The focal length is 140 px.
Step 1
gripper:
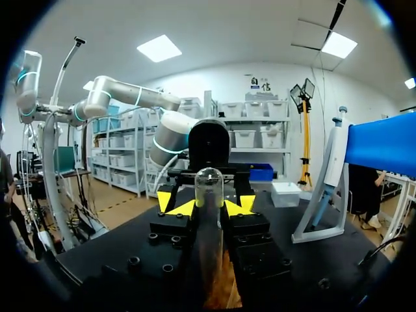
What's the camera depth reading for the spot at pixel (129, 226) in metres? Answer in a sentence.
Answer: It's about 0.30 meters away.
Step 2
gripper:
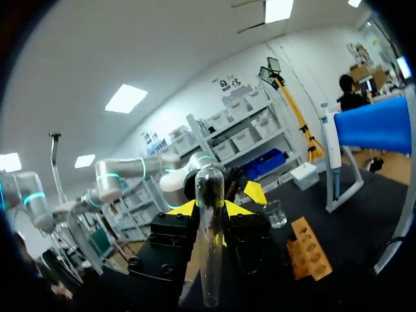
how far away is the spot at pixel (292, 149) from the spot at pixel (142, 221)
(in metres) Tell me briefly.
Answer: Around 3.43 meters.
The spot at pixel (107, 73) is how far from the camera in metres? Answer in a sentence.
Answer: The spot at pixel (107, 73) sits about 1.20 meters away.
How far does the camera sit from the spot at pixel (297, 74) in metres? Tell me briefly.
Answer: Somewhere near 1.93 meters.
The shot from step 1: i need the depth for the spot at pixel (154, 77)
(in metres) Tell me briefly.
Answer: Roughly 2.76 meters from the viewpoint.
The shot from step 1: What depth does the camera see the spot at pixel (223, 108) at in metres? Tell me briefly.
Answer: Estimated at 1.93 meters.
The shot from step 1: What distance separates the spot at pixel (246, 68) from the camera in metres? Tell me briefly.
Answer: 2.21 meters.
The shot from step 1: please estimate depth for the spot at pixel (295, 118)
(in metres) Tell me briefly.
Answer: Depth: 2.00 meters.
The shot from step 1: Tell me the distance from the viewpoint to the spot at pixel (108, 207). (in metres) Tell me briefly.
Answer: About 1.66 meters.
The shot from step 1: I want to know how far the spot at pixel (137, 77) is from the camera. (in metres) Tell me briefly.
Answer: Close to 2.66 meters.
